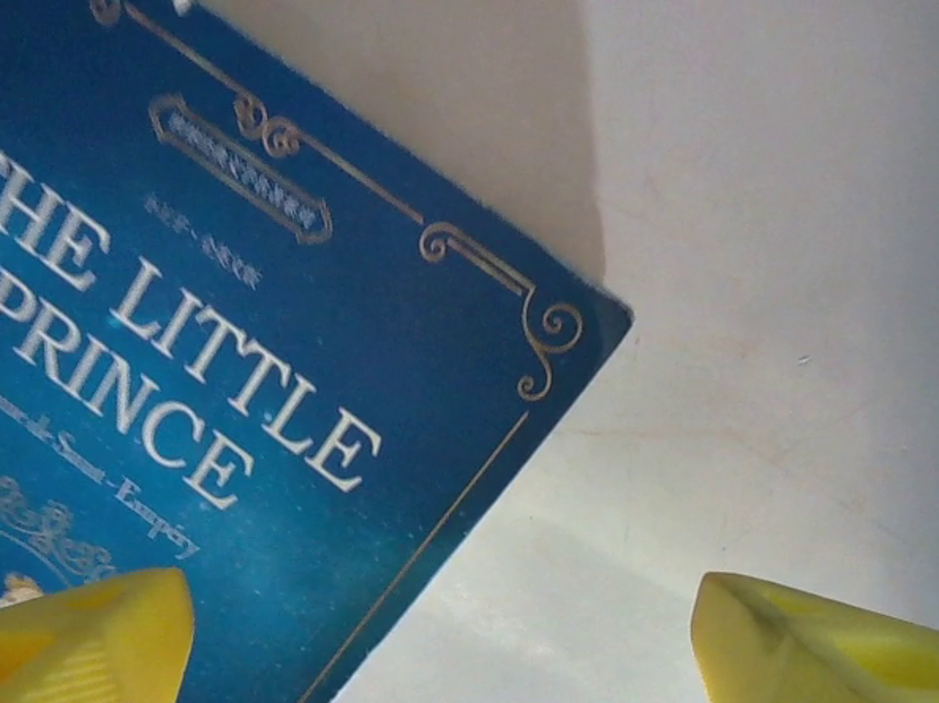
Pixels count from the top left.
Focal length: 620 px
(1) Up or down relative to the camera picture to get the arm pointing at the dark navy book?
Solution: Up.
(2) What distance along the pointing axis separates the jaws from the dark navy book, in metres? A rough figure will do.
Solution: 0.04 meters.
